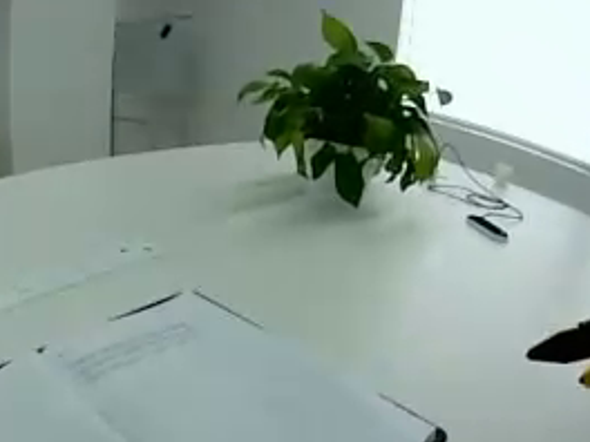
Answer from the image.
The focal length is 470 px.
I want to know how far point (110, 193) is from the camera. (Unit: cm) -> That's 87.7 cm.
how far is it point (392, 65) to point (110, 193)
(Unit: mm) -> Somewhere around 614 mm.
